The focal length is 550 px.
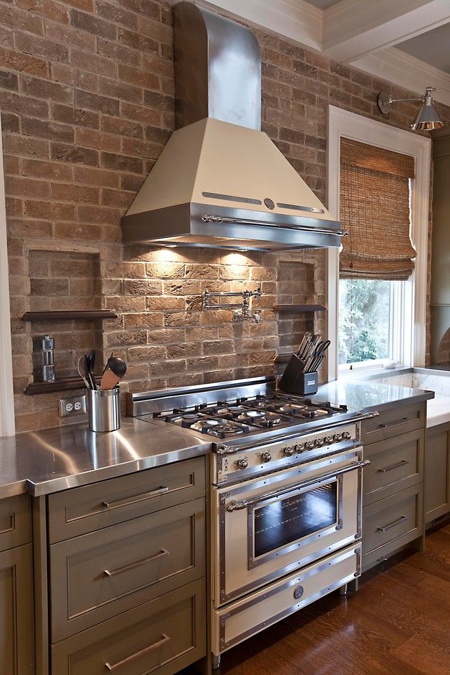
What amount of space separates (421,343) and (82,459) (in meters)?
3.16

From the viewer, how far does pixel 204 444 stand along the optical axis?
204cm

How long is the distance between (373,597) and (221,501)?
1179 millimetres

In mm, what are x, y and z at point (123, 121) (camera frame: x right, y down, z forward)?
(-463, -981, 2488)

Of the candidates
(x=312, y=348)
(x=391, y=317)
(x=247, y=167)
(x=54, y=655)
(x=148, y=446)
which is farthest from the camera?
(x=391, y=317)

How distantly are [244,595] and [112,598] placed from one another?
1.97 ft

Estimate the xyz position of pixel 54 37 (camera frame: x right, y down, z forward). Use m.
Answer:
(-0.70, -1.23, 2.25)

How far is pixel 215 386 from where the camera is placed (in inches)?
112

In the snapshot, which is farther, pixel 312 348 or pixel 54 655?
pixel 312 348

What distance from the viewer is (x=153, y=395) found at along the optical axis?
102 inches

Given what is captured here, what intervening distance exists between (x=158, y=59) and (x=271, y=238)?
1.03 meters

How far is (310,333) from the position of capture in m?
3.22

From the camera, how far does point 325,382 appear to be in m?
3.49

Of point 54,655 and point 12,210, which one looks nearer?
point 54,655

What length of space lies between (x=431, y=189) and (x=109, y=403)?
10.7 feet

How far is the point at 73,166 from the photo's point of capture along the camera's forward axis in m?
2.33

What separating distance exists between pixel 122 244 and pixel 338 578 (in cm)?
187

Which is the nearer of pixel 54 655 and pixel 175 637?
pixel 54 655

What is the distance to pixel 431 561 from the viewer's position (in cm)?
305

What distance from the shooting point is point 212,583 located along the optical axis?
6.87 ft

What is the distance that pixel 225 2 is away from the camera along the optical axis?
280 cm

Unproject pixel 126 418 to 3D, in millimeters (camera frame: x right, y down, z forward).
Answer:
(-449, 368, 2494)

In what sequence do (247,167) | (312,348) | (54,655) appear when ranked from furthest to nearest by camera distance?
(312,348), (247,167), (54,655)
